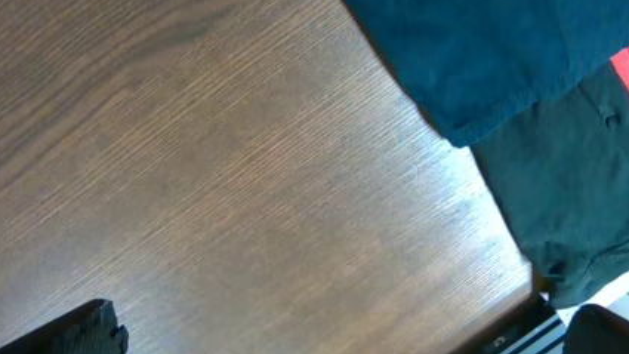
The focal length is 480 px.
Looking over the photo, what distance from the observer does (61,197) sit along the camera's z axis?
28.1 centimetres

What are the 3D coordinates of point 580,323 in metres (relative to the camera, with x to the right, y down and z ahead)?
(0.051, 0.028, 0.089)

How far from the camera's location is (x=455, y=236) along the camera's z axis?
0.344 m

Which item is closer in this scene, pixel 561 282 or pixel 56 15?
pixel 56 15

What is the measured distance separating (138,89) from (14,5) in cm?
6.8

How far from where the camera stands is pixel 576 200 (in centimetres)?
33.4

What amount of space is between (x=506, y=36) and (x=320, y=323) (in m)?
0.233

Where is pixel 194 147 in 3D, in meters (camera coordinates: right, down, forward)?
(-0.069, -0.017, 0.281)

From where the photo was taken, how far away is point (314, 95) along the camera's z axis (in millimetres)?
280

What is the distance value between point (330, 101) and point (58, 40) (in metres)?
0.146

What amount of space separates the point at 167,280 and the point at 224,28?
0.163 m

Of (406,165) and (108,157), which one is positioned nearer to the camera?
(108,157)

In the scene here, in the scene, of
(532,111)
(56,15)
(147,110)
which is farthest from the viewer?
(532,111)

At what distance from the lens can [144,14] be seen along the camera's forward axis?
24.7cm

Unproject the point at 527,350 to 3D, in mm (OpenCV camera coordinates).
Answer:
(168, 136, 375)

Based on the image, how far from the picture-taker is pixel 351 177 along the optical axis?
0.308 meters

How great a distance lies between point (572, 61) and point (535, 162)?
0.074 meters

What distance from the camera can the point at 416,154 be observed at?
0.310 meters

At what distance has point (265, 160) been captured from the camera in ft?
0.961

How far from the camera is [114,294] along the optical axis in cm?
31.3

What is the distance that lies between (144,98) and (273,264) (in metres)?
0.134

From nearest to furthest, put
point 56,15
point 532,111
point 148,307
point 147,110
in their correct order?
point 56,15, point 147,110, point 532,111, point 148,307

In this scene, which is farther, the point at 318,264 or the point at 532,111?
the point at 318,264
